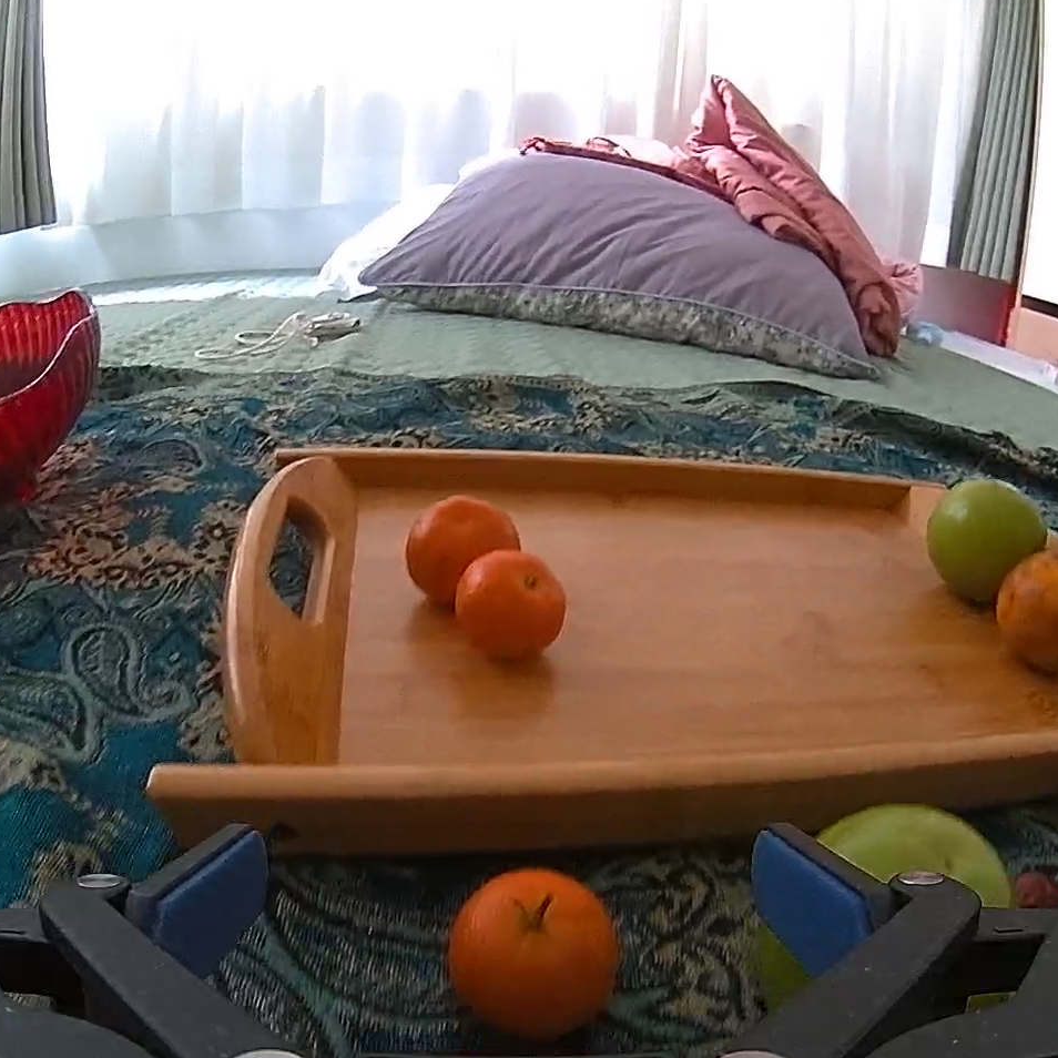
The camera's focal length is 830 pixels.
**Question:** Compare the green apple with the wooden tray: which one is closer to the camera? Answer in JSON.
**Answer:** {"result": "wooden tray"}

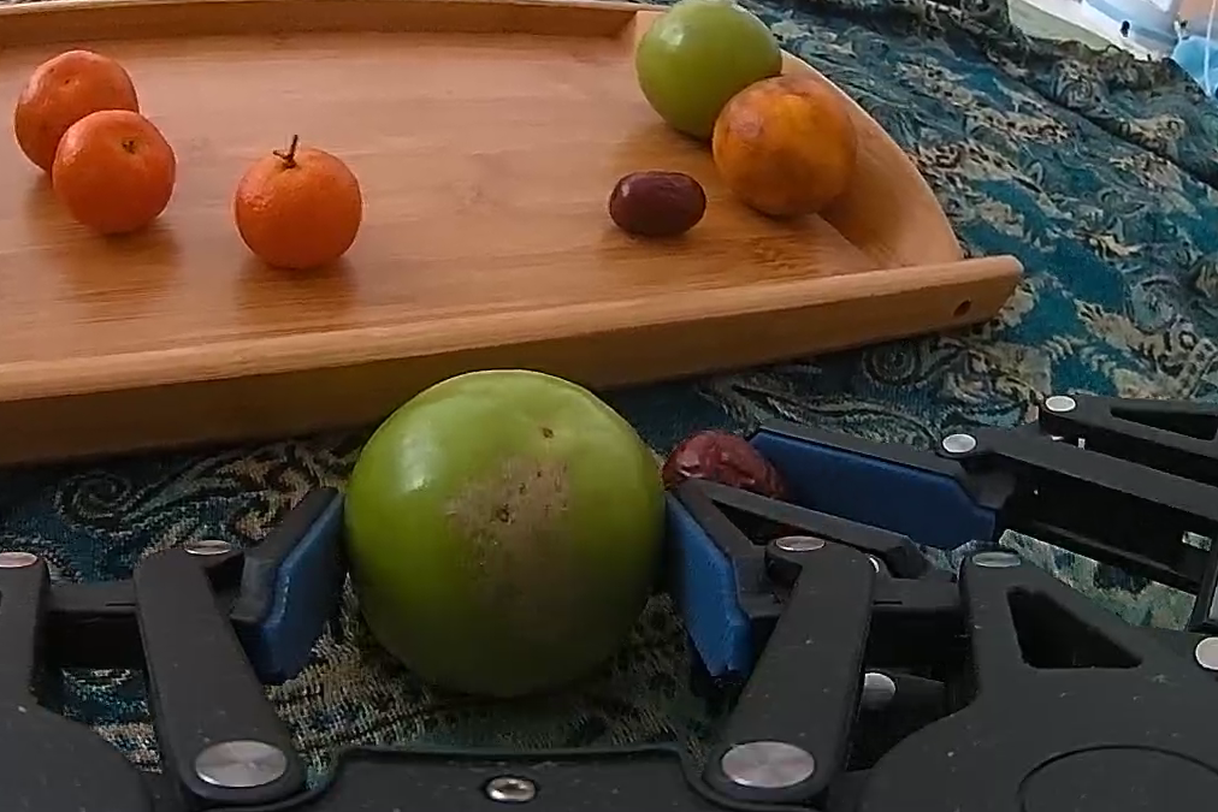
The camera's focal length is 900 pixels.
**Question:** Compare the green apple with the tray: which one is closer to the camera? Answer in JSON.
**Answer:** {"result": "green apple"}

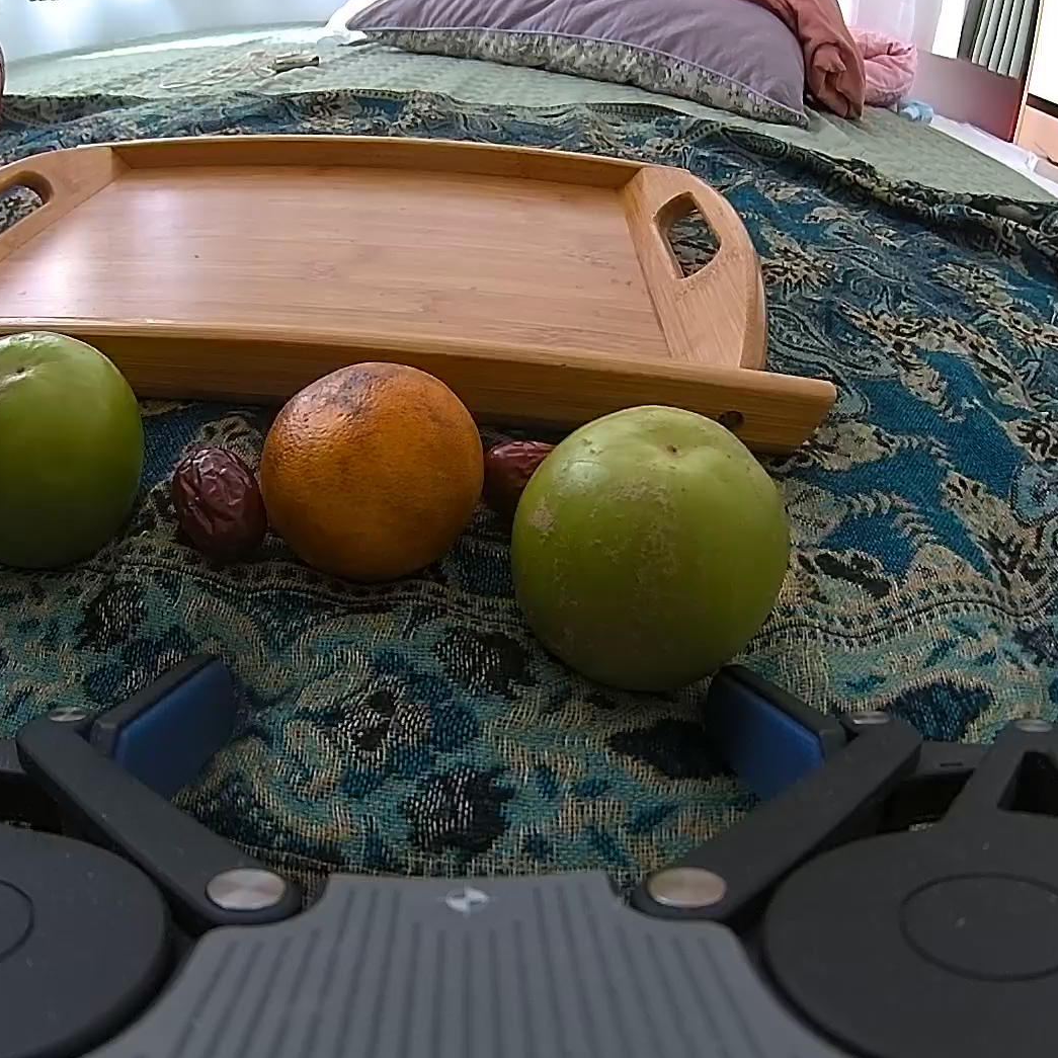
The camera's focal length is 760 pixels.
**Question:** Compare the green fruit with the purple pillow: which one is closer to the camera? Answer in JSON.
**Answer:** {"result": "green fruit"}

